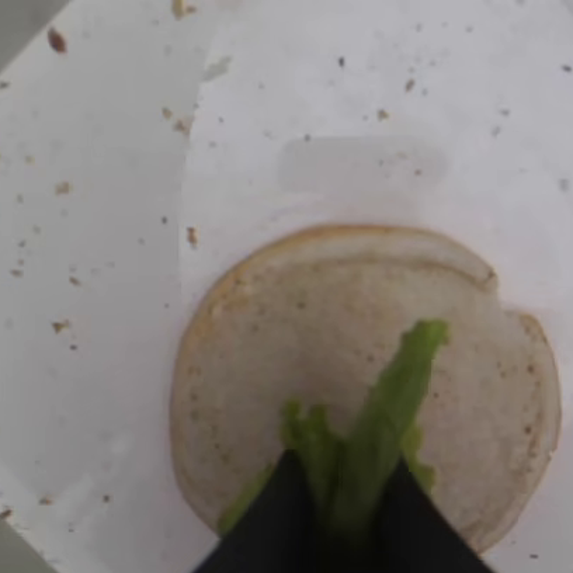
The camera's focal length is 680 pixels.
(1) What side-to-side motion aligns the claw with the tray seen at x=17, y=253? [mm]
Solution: From here, 80 mm left.
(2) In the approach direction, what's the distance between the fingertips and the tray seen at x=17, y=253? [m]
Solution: Estimated 0.066 m.
